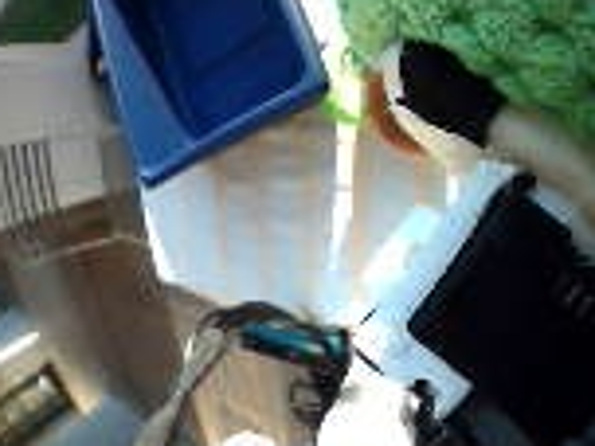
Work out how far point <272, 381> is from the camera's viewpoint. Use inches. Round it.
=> Close to 67 inches.
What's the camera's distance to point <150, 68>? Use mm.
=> Close to 359 millimeters.
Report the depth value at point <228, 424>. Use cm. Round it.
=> Approximately 210 centimeters.
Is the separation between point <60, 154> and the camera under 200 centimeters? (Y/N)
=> Y
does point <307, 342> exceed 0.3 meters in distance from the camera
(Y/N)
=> Y
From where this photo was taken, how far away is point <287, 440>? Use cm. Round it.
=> Close to 182 centimeters.
